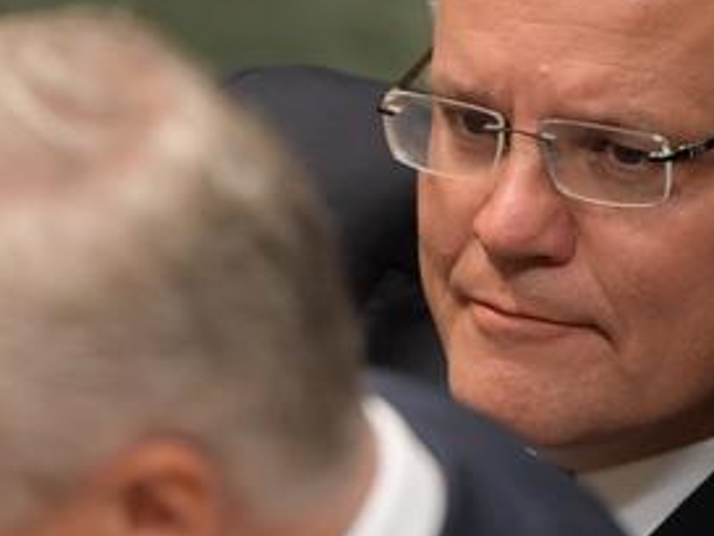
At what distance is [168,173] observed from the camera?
9.13ft

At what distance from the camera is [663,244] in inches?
175

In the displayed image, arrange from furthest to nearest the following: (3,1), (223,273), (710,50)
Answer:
(3,1), (710,50), (223,273)

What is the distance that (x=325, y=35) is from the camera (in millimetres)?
8924

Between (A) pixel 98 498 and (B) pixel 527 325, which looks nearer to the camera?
(A) pixel 98 498

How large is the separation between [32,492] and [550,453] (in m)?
1.82

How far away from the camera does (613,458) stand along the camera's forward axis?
15.2 feet

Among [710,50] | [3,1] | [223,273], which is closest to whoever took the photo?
[223,273]

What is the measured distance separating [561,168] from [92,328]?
1723 mm

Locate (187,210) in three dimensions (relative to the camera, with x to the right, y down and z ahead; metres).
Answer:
(-0.08, -0.03, 2.77)

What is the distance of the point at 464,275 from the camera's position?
455 centimetres

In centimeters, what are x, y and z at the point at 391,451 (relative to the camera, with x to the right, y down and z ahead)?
(2, 10, 315)

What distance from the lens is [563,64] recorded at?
171 inches

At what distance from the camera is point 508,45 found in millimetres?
4395

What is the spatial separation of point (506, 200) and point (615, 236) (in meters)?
0.09

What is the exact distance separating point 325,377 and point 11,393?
8.4 inches

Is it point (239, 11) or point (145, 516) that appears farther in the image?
point (239, 11)

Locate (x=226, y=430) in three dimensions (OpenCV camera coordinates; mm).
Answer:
(-63, 78, 2832)

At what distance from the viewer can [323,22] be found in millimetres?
8971

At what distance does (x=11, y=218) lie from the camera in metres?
2.75

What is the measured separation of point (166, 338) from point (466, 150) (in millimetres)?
1784
